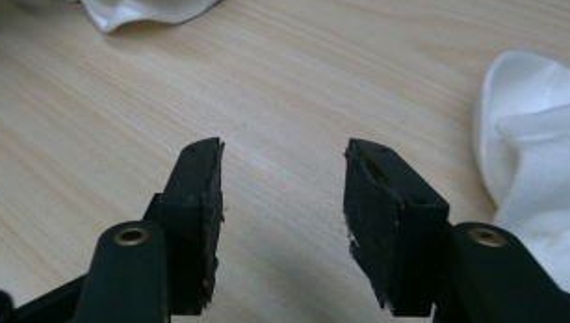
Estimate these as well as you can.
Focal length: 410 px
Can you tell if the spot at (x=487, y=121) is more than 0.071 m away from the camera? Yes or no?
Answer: yes
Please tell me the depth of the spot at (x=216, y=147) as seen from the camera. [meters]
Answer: 0.091
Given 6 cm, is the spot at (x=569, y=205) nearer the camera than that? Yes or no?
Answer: no
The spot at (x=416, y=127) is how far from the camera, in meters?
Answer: 0.164
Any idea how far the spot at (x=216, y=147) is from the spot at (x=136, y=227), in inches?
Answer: 1.1
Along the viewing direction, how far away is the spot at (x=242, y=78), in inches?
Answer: 7.0
